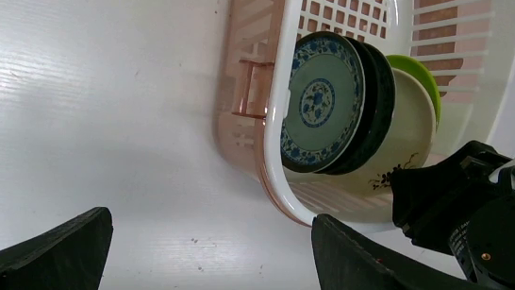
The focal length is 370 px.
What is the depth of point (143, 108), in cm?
41.2
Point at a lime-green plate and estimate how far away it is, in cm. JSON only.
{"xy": [407, 64], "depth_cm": 42.2}
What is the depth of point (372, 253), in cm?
9.7
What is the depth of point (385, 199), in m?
0.440
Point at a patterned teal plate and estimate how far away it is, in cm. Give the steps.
Position in the image: (322, 120)
Endpoints: (314, 171), (336, 34)
Span in pixels = √((336 − 314)² + (171 − 34)²) = 139 px
Actual span ≈ 14.0 cm
Depth = focal length × actual span / span in pixels = 370 × 14.0 / 139 = 37.3 cm
